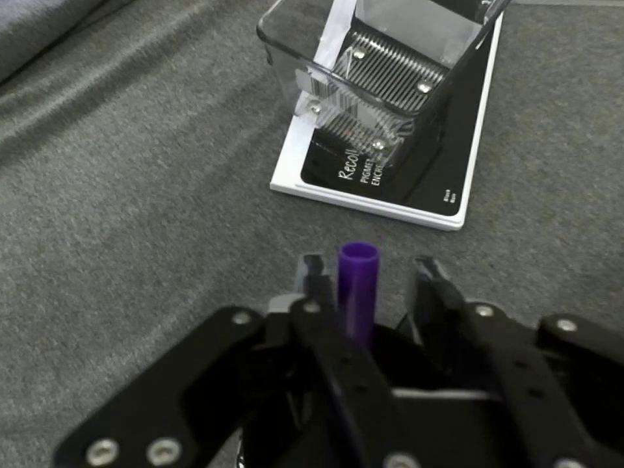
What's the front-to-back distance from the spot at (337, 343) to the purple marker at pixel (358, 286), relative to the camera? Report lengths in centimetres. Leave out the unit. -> 5.6
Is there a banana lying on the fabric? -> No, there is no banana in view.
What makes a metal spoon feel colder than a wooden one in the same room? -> Metal conducts heat away from your hand faster than wood does.
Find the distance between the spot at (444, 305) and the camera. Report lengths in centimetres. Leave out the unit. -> 13.7
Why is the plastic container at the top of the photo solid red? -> The plastic container isn't solid red; it is clear and see-through.
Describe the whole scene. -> A black robotic gripper at the bottom of the photo has a purple cylindrical object between its fingers. Beyond it, a clear plastic container rests on a black and white box or pad with printed text. Everything is set over a gray fabric surface.
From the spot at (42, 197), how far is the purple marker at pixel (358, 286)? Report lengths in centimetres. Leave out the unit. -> 26.8
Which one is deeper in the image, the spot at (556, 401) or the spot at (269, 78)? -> spot at (269, 78)
